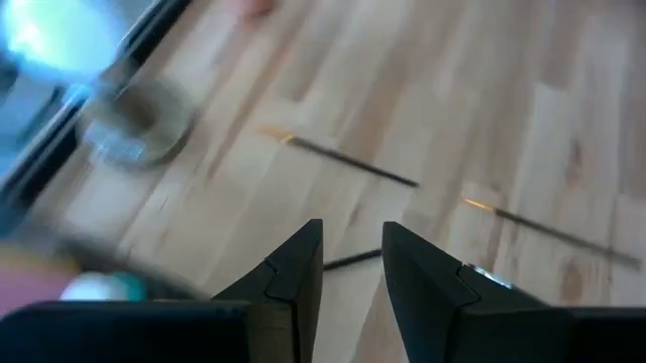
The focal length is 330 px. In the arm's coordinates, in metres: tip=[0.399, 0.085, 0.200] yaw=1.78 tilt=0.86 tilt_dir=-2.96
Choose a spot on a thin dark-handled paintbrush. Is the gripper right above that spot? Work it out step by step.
Thin dark-handled paintbrush: pixel (277, 131)
Going straight down, the gripper lands at: (331, 314)
Gap right in the image ~ -0.054 m
Gap up in the image ~ 0.170 m
Image right, in the arm's axes = (cos(yaw), sin(yaw)) = (cos(1.78), sin(1.78)) = (-0.208, 0.978)
Image up, in the arm's axes = (-sin(yaw), cos(yaw)) = (-0.978, -0.208)
Move = gap right * image right + gap up * image up = -0.054 * (-0.208, 0.978) + 0.170 * (-0.978, -0.208) = (-0.155, -0.088) m
Target = tip + move = (0.399, 0.085) + (-0.155, -0.088) = (0.244, -0.003) m
Length of the move = sqrt((-0.155)**2 + (-0.088)**2) = 0.178 m
Lined up (within 0.02 m)? 0.178 >= 0.02, so no
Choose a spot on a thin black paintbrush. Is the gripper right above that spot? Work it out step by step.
Thin black paintbrush: pixel (476, 205)
Going straight down, the gripper lands at: (331, 314)
Gap right in the image ~ 0.135 m
Gap up in the image ~ 0.093 m
Image right, in the arm's axes = (cos(yaw), sin(yaw)) = (cos(1.78), sin(1.78)) = (-0.208, 0.978)
Image up, in the arm's axes = (-sin(yaw), cos(yaw)) = (-0.978, -0.208)
Move = gap right * image right + gap up * image up = 0.135 * (-0.208, 0.978) + 0.093 * (-0.978, -0.208) = (-0.119, 0.113) m
Target = tip + move = (0.399, 0.085) + (-0.119, 0.113) = (0.280, 0.198) m
Length of the move = sqrt((-0.119)**2 + 0.113**2) = 0.164 m
Lined up (within 0.02 m)? 0.164 >= 0.02, so no
